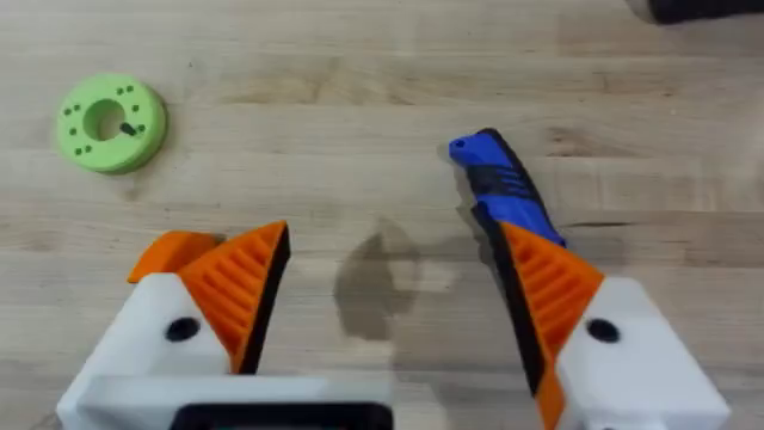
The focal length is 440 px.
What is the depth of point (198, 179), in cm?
38.8
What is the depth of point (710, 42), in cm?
38.6
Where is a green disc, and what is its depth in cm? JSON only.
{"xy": [110, 154], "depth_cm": 37.3}
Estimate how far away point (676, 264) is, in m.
0.36
